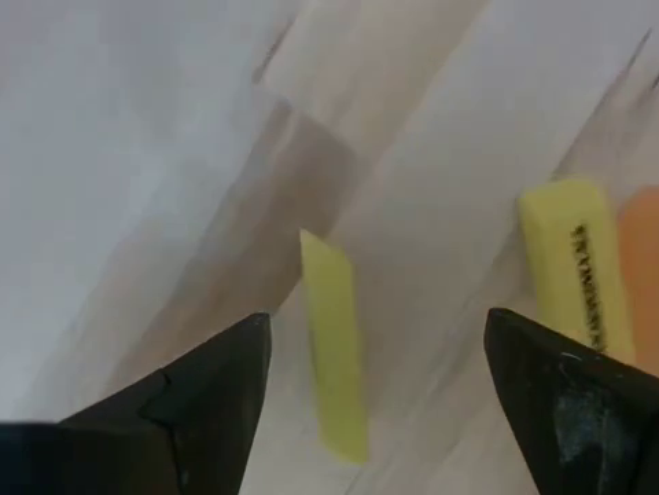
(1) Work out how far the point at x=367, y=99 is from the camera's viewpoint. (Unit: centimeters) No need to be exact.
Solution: Estimated at 12 centimeters.
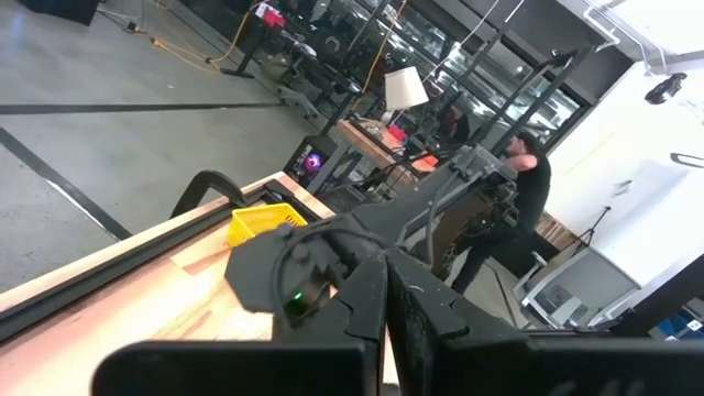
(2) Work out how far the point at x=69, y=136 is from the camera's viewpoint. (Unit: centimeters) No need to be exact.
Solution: Estimated at 200 centimeters.
